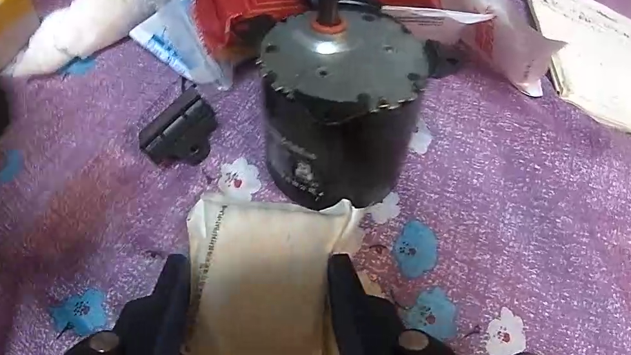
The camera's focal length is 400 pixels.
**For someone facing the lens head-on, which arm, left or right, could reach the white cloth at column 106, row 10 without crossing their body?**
Right

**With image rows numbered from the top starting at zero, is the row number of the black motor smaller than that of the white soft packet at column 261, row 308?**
Yes

